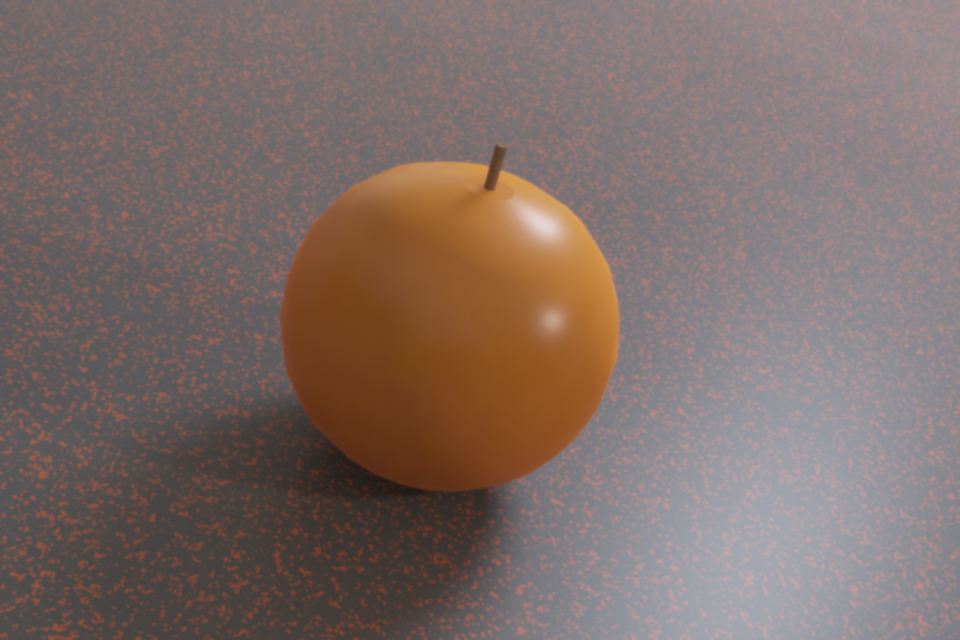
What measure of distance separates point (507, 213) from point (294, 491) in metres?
0.076

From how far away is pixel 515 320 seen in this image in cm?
27.4

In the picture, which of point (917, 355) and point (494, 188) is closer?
point (494, 188)

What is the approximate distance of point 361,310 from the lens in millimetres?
275

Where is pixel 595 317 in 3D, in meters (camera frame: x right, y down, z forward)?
(0.024, -0.001, 0.288)

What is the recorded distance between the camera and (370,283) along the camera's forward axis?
0.275 m

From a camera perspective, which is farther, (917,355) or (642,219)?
(642,219)

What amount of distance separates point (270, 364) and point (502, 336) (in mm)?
87

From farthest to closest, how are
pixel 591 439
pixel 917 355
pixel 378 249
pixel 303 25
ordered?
pixel 303 25 → pixel 917 355 → pixel 591 439 → pixel 378 249

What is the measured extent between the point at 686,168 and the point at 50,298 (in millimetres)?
261

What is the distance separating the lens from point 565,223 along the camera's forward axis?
294 mm

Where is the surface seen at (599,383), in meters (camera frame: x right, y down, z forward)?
(0.025, 0.013, 0.294)

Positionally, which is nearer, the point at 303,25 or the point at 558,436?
the point at 558,436

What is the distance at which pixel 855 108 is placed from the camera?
0.634 m

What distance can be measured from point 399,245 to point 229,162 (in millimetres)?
166

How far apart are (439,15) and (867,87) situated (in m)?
0.217

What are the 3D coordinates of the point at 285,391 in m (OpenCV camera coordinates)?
(-0.046, 0.017, 0.331)

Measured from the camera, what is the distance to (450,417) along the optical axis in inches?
10.87

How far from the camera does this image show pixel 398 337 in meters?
0.272

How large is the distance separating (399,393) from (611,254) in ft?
0.585

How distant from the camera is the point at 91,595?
26.0 cm

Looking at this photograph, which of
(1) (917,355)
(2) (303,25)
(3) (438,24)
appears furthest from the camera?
(3) (438,24)

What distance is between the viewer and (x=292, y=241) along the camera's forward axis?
394 millimetres
